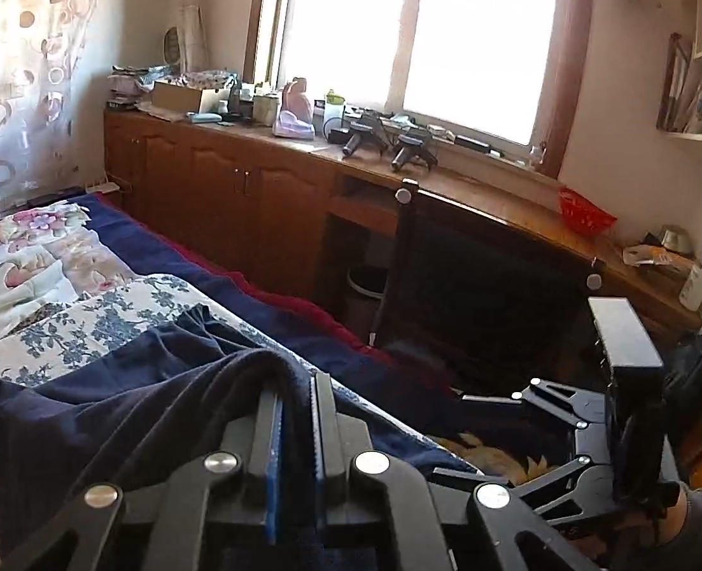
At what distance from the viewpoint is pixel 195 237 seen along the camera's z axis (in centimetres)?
170.6

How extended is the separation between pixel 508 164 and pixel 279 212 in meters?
0.89

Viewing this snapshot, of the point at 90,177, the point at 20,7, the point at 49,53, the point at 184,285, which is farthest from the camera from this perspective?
the point at 90,177

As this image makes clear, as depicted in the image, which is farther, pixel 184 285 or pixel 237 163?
pixel 237 163

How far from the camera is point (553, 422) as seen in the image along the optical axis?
23.9 centimetres

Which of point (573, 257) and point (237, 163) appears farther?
point (237, 163)

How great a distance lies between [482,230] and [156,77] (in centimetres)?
175.0

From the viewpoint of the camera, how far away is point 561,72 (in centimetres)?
111.7

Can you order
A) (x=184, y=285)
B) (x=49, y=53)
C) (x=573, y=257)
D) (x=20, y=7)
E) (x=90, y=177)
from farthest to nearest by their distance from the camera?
1. (x=90, y=177)
2. (x=49, y=53)
3. (x=20, y=7)
4. (x=573, y=257)
5. (x=184, y=285)

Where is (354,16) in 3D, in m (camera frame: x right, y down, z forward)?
(0.054, -1.204, 1.463)

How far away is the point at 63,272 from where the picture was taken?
822 millimetres

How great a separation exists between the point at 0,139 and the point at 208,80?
3.581 ft

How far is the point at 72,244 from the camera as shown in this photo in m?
0.93

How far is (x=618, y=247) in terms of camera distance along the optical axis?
116.8 centimetres

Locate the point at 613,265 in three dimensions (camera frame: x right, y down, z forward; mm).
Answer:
(802, -60, 992)

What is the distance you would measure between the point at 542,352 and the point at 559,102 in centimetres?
94.6

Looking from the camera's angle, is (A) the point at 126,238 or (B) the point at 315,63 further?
(B) the point at 315,63

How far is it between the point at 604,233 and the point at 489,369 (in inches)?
30.41

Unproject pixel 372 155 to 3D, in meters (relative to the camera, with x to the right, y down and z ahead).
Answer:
(0.086, -0.470, 1.362)

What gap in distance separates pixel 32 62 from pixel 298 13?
4.404 feet

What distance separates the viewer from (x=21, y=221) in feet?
3.12

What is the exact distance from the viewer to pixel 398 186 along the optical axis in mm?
1186

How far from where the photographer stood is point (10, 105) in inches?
46.00
